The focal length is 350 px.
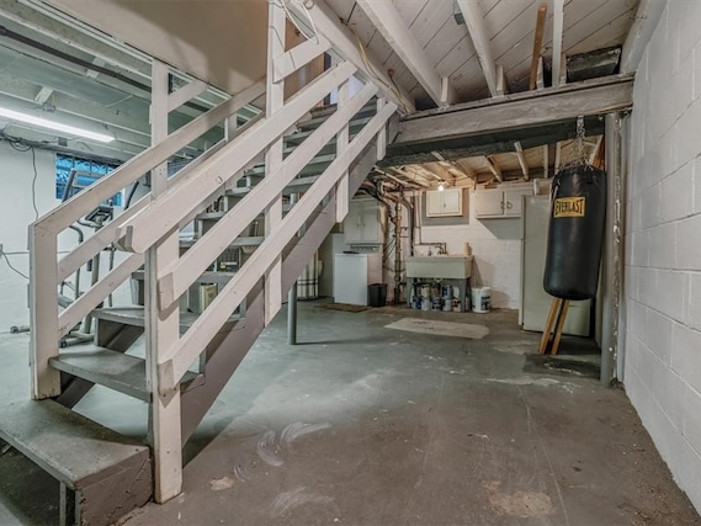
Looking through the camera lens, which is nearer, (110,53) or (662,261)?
(662,261)

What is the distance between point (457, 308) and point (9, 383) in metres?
6.19

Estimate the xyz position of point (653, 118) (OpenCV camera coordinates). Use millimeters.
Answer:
(1724, -822, 2057)

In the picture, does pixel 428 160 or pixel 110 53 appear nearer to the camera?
pixel 110 53

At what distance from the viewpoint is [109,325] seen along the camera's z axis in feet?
6.52

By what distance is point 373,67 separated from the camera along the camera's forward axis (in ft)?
8.75

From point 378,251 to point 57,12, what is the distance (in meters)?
6.30

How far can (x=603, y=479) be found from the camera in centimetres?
159

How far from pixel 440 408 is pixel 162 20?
325cm

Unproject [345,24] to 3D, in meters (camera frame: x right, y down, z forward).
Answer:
(-0.04, -1.59, 2.32)

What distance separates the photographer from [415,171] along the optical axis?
6.76m

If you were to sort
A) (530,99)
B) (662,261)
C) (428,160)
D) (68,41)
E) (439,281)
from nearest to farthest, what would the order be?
(662,261) → (68,41) → (530,99) → (428,160) → (439,281)

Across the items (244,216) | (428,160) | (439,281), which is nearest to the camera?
(244,216)

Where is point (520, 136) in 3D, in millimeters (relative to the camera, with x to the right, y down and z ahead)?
(1565, -1173, 3285)

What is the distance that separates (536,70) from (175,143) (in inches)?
108

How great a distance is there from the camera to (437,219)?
7.54 metres

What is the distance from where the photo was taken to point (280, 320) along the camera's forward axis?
5.45 metres

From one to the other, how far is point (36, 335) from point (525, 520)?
236 centimetres

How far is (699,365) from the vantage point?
55.8 inches

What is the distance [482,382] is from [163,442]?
2338mm

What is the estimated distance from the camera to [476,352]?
3724 mm

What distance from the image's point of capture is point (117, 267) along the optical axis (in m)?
2.12

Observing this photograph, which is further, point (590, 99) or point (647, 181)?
point (590, 99)
